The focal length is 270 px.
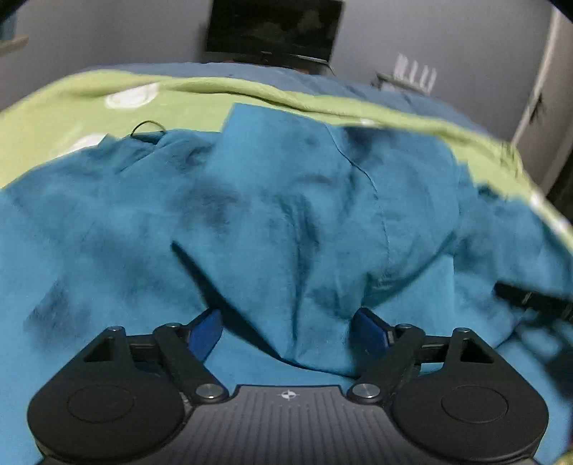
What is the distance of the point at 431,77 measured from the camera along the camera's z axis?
4.035 feet

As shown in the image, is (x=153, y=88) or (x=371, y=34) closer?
(x=153, y=88)

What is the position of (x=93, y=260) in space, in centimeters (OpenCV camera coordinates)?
(-10.8, 0.5, 12.4)

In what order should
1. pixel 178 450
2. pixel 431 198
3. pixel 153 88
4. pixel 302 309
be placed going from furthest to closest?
1. pixel 153 88
2. pixel 431 198
3. pixel 302 309
4. pixel 178 450

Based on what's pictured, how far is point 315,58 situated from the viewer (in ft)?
4.064

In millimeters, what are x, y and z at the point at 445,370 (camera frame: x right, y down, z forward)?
(48, 35, 63)

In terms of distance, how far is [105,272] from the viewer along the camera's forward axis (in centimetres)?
12.4

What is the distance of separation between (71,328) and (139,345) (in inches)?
2.10

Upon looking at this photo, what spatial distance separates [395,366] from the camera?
0.236 feet

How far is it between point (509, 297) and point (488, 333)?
0.137ft

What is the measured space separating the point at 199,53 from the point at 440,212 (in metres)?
1.740

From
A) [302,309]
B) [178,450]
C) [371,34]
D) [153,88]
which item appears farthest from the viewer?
[371,34]

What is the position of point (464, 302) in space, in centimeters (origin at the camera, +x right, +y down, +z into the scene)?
(12.1, 3.4, 14.8)

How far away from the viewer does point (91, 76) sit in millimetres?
372

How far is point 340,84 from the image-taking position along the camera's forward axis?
0.645 meters

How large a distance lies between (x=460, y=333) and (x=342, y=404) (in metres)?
0.061

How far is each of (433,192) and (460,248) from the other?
5.2 centimetres

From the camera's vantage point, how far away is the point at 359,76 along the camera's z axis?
133.5cm

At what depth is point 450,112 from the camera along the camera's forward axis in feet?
2.254

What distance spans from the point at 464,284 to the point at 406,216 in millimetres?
69

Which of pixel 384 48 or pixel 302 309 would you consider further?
pixel 384 48

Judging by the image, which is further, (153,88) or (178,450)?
(153,88)

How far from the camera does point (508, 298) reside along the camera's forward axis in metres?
0.142
